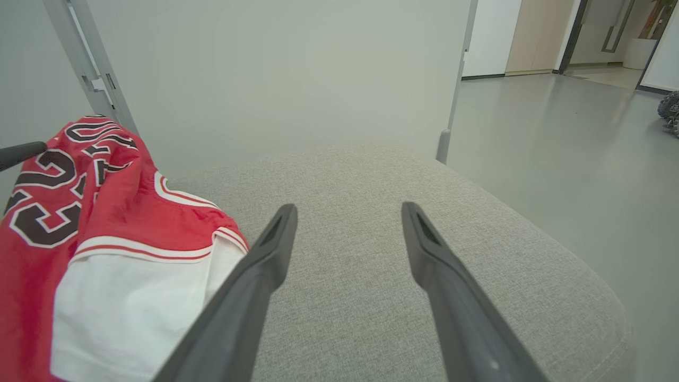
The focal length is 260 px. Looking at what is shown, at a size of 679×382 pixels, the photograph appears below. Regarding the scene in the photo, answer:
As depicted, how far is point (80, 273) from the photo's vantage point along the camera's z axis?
17.3 centimetres

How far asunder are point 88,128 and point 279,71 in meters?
0.505

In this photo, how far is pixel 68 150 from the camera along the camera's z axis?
9.59 inches

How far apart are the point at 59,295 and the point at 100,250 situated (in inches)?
1.38

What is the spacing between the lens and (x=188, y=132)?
69.0 centimetres

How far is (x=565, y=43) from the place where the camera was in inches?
125.25

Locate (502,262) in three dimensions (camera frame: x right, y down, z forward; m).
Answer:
(0.165, 0.072, 0.261)

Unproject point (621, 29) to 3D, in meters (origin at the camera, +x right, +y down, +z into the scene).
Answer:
(3.633, -2.081, 3.091)

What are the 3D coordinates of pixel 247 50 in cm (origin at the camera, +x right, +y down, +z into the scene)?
(-22.4, -34.6, 63.8)

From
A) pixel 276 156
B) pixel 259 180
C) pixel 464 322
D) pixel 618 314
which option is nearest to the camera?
pixel 464 322

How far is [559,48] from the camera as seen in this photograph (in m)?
3.209

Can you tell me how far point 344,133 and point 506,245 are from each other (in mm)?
624

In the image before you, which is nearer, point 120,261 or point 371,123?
point 120,261

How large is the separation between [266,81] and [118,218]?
1.874ft

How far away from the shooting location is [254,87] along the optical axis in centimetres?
68.5

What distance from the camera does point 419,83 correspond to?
0.830m

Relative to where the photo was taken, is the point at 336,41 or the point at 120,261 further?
the point at 336,41

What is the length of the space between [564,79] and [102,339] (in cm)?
430.7

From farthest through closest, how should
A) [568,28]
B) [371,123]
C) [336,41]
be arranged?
[568,28] > [371,123] > [336,41]

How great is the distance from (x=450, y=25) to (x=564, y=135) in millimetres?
1470

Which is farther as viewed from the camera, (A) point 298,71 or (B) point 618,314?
(A) point 298,71

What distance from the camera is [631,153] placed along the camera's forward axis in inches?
58.22

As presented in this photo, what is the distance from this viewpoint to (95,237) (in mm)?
187
